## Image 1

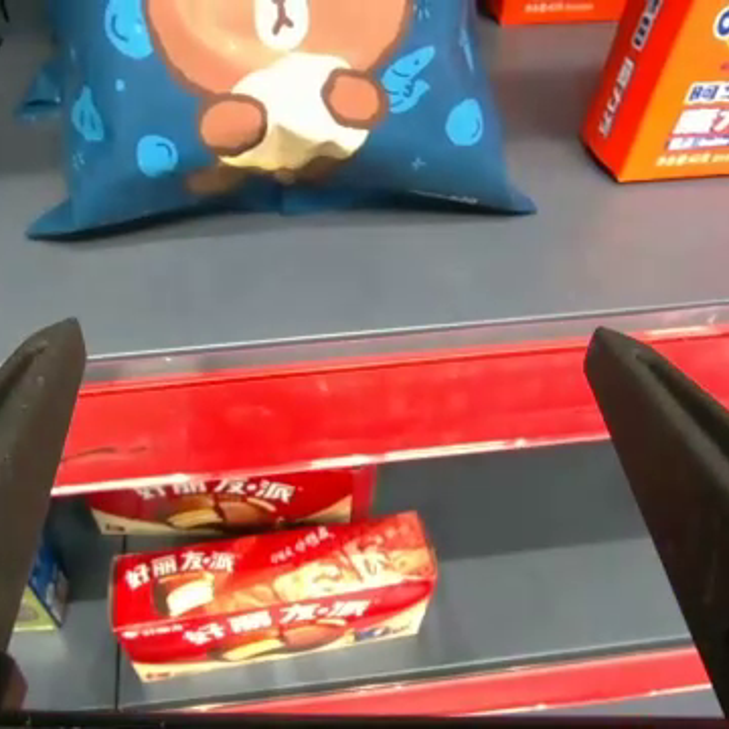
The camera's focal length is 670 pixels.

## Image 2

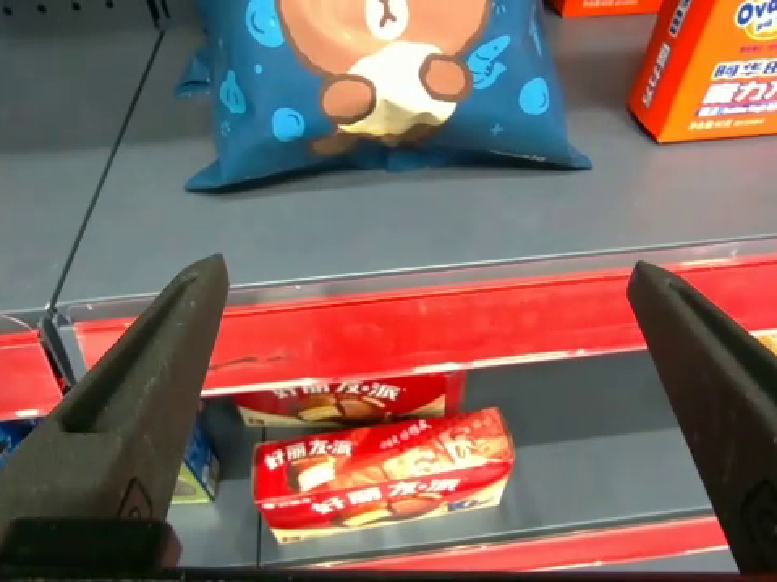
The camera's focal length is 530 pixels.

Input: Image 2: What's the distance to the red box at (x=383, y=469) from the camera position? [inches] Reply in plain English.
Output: Around 18.6 inches.
